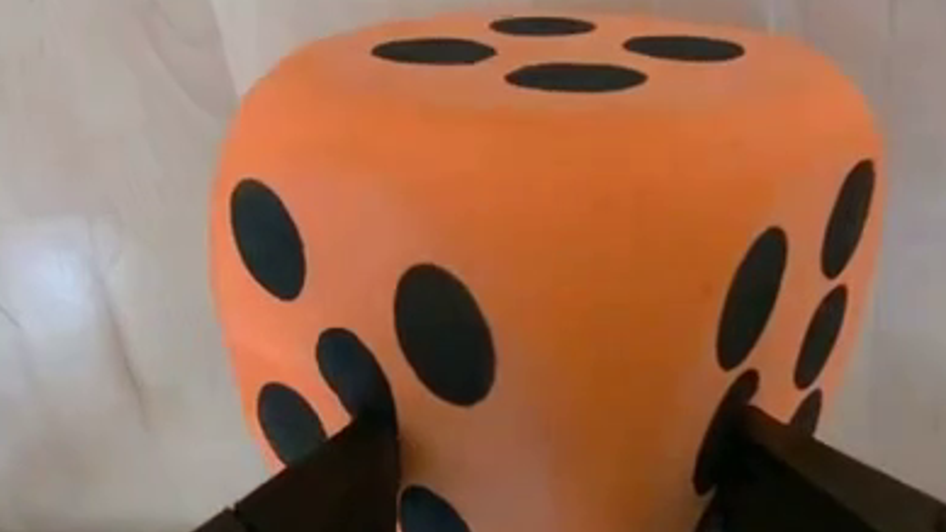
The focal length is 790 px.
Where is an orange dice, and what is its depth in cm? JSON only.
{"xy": [548, 202], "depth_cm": 8.3}
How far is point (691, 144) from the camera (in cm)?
8.5
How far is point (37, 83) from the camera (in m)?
0.201
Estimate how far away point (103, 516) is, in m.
0.272
